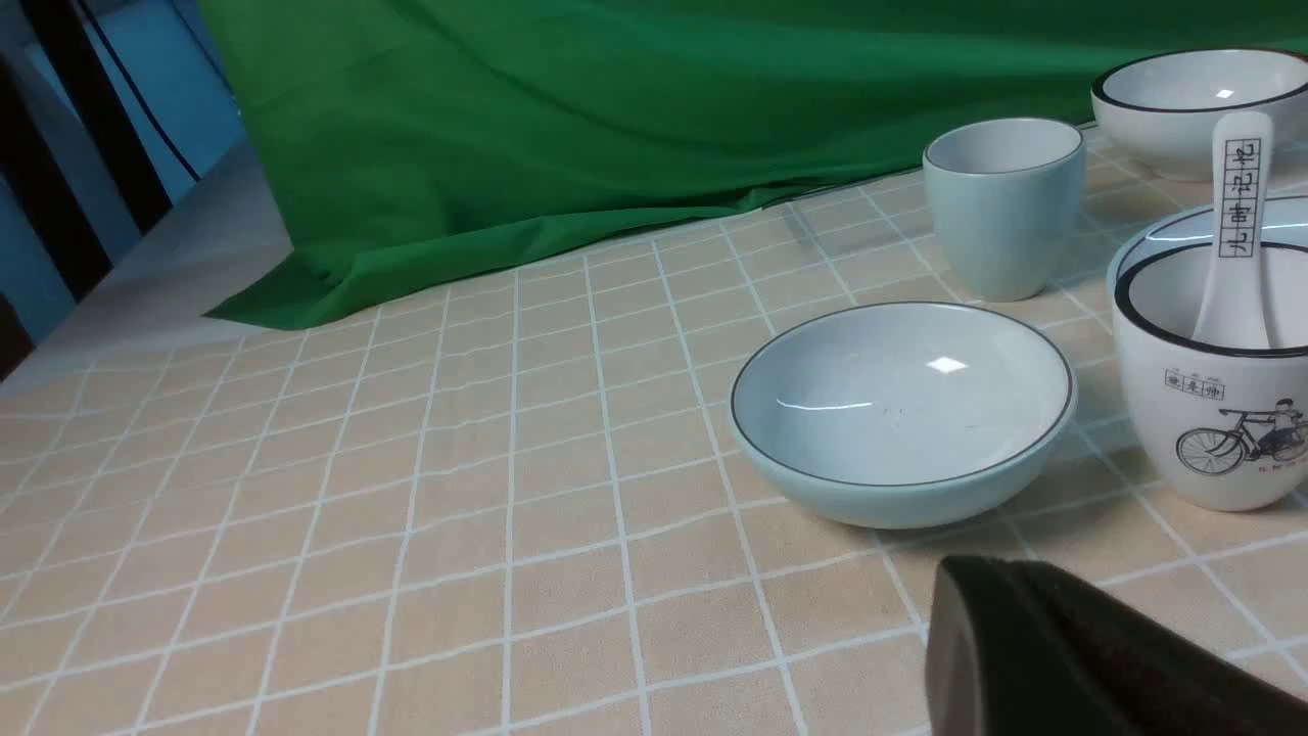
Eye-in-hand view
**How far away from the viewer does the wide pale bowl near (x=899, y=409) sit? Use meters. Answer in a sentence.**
Seen from the camera, the wide pale bowl near (x=899, y=409) lies at a depth of 0.401m.

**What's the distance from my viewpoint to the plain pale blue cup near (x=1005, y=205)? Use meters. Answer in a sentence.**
The depth of the plain pale blue cup near (x=1005, y=205) is 0.426m.

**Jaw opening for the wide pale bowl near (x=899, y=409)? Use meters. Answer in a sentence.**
The span of the wide pale bowl near (x=899, y=409) from edge to edge is 0.120m.

